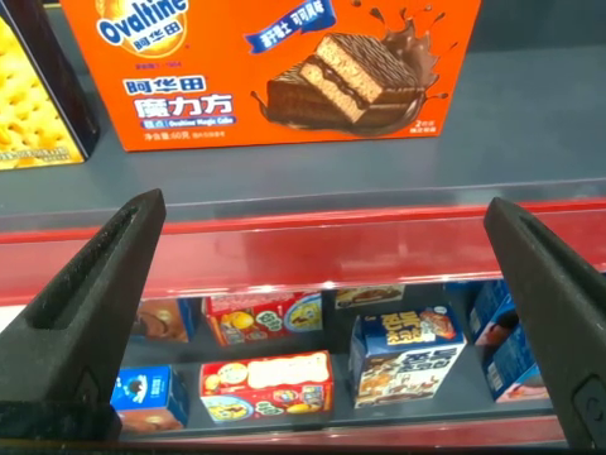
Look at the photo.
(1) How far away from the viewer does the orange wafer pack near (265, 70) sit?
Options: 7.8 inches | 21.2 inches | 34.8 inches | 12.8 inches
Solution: 7.8 inches
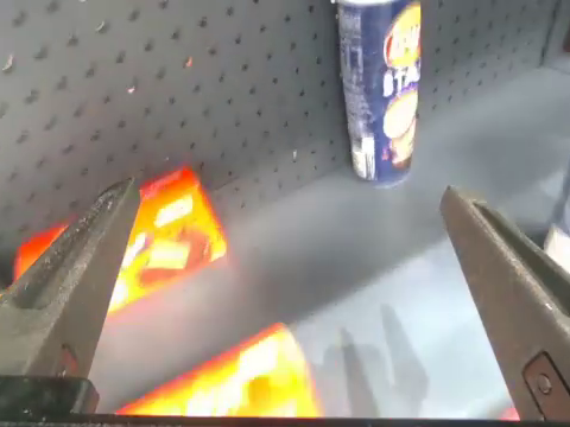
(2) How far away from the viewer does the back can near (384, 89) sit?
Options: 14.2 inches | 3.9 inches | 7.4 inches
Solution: 14.2 inches
